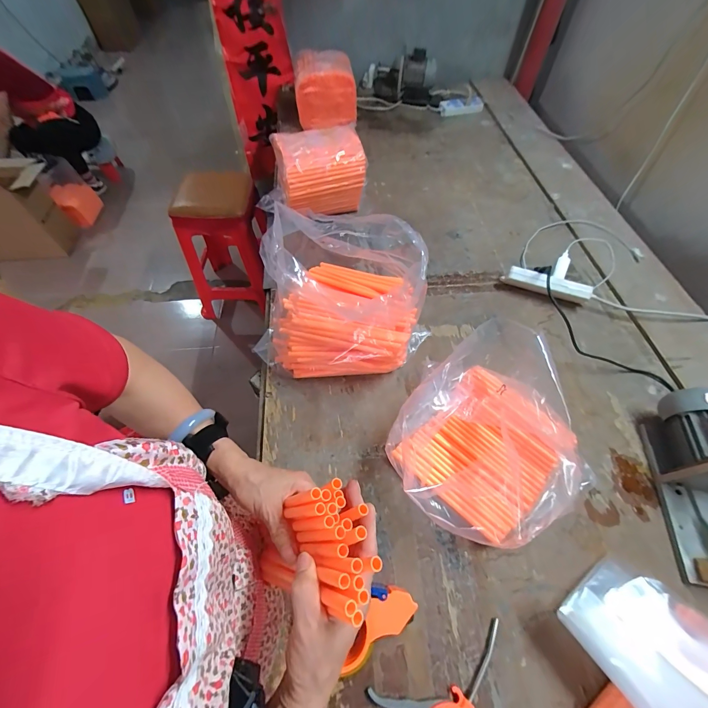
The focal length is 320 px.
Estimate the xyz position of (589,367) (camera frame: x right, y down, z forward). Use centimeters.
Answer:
(49.9, 2.8, 68.7)

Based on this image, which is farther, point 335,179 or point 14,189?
point 14,189

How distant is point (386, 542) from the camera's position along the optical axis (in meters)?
0.51

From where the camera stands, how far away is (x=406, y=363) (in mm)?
687

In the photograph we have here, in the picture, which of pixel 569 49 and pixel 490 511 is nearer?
pixel 490 511

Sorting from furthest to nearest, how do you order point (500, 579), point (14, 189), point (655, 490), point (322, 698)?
1. point (14, 189)
2. point (655, 490)
3. point (500, 579)
4. point (322, 698)

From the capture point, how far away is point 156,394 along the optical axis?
358 millimetres

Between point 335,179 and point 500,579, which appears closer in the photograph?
point 500,579

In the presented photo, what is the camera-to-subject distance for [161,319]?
1705 mm

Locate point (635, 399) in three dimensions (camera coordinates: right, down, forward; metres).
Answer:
(0.565, 0.091, 0.652)

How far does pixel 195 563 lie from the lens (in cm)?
21.4

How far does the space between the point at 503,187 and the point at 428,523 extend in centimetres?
98.2

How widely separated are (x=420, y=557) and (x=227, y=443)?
354 mm

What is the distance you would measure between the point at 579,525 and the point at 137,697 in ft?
2.01

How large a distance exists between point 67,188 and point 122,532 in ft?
9.04

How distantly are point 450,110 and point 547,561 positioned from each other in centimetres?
143.4

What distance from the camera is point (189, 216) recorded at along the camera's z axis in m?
1.29

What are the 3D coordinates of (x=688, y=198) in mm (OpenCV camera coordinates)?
(876, -408, 851)

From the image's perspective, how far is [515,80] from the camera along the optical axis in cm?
130.3

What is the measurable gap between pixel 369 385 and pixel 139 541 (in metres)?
0.50

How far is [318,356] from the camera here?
1.946ft

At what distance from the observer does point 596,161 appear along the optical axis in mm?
1037

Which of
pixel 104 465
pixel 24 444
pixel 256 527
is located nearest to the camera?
pixel 24 444
